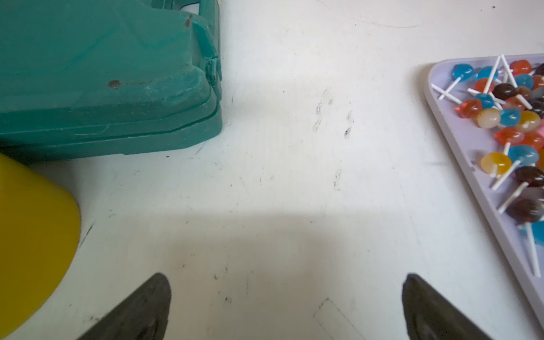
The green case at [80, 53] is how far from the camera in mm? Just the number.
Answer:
135
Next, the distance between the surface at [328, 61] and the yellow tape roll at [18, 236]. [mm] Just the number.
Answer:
230
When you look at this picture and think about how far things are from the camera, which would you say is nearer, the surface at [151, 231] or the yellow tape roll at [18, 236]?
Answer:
yellow tape roll at [18, 236]
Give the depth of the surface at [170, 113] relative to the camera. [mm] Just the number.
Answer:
137
